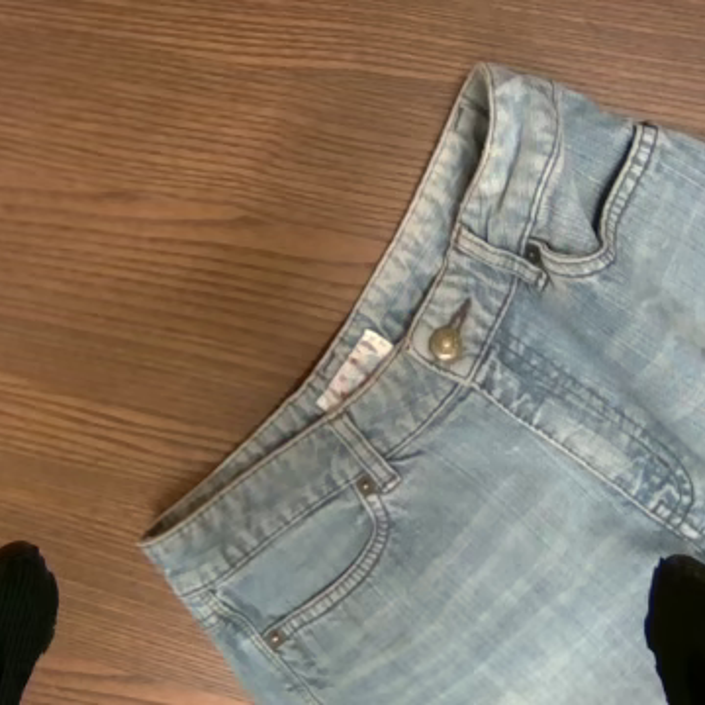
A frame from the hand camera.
To bring the tool in line with the denim shorts at (643,373), nudge it right.
The denim shorts at (643,373) lies ahead of the gripper tips, along the gripper axis, by twenty-three centimetres.
